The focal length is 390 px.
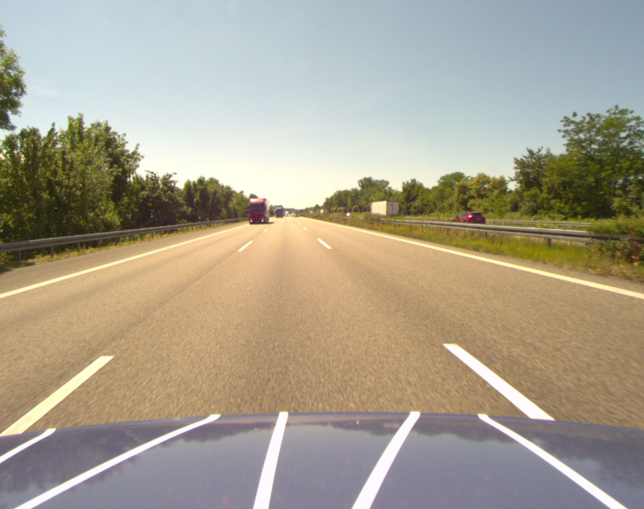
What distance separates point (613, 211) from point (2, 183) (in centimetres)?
5225

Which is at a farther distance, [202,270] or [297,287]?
[202,270]

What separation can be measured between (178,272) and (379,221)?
2539cm

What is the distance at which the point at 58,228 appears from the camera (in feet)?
61.0

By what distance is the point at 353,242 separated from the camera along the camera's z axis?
65.6 feet

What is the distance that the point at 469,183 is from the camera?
74257mm

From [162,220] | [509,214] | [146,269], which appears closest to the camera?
[146,269]

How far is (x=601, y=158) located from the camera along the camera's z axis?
144ft

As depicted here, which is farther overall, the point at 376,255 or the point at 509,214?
the point at 509,214

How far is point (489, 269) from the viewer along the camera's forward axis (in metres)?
10.8

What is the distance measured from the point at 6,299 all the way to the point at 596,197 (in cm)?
5134

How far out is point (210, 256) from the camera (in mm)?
14833

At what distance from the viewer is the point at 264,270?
36.9ft

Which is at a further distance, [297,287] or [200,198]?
[200,198]

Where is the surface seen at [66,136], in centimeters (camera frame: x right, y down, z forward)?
(-1840, -844, 2543)

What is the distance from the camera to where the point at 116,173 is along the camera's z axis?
1041 inches

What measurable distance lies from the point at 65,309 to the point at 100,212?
20.4 metres

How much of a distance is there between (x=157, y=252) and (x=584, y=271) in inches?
604

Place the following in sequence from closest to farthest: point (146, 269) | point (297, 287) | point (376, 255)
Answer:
point (297, 287), point (146, 269), point (376, 255)

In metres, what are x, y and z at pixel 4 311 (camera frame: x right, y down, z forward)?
(-5.91, 1.07, 6.75)

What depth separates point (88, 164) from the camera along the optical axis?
20947 mm

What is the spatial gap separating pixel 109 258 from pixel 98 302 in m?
8.48

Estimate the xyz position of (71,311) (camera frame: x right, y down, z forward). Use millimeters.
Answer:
(-4549, 1031, 6683)
